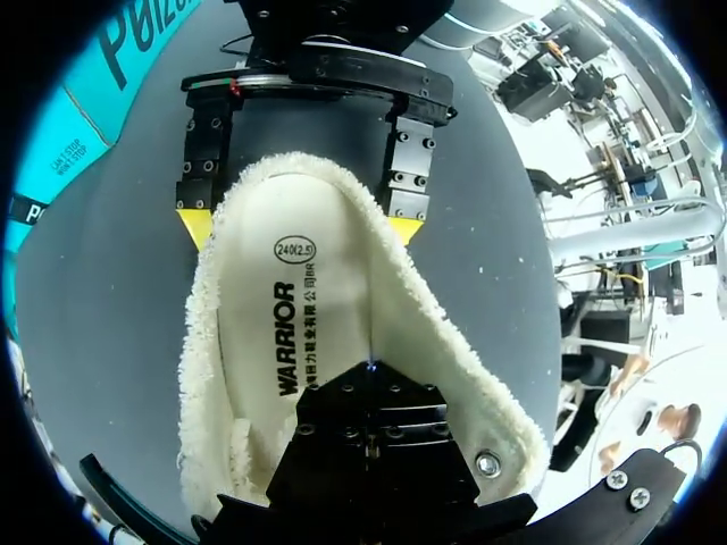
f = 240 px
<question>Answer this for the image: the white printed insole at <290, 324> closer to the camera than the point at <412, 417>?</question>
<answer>no</answer>
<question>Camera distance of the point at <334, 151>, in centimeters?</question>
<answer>around 13.7cm</answer>
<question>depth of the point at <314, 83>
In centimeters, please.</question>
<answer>around 7.6cm</answer>
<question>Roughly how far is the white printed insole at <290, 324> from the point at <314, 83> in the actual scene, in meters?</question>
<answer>around 0.104m</answer>
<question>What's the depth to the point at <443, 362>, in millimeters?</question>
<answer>around 76mm</answer>
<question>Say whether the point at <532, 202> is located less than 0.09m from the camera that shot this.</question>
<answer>no</answer>
